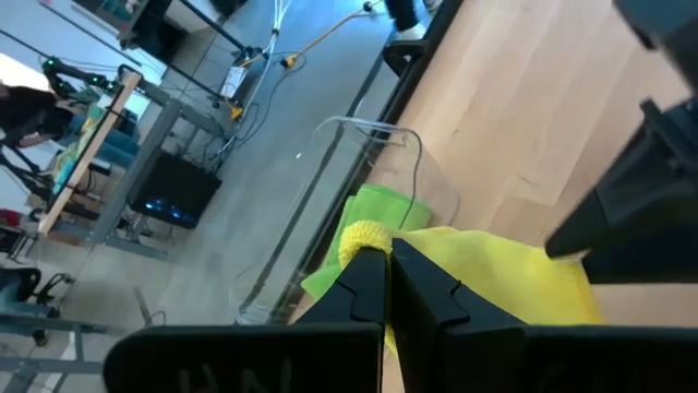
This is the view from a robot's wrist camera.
[request] the camera and point (52, 150) more than 100 centimetres apart?
[reply] yes
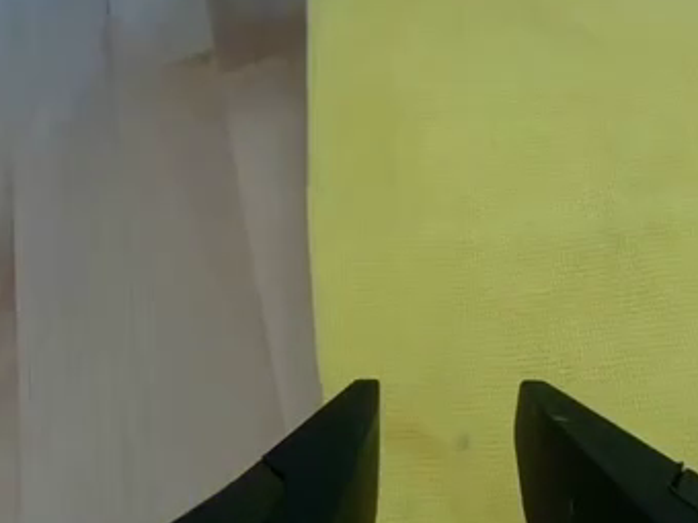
[request] the camera and point (101, 411) more than 50 centimetres apart?
[reply] no
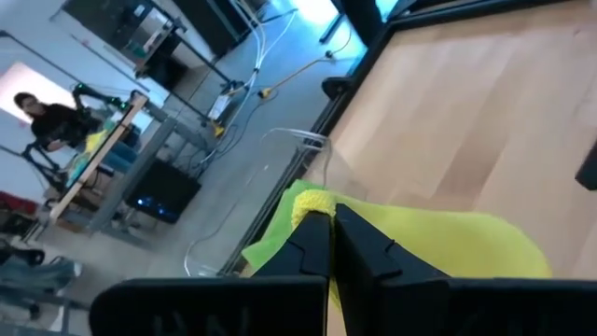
[request] the camera and point (215, 186) more than 500 centimetres apart?
[reply] no
